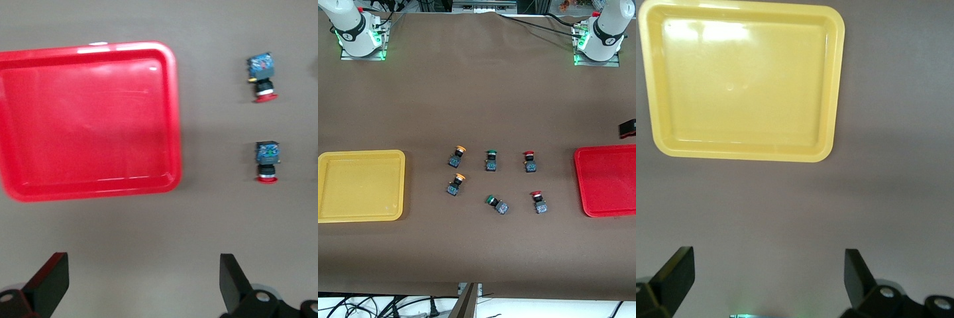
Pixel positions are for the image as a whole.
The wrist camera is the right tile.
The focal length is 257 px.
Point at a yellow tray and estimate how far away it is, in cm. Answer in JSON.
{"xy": [743, 80], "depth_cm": 46.8}
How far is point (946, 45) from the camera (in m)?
0.452
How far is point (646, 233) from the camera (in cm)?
56.9
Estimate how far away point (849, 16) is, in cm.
43.6
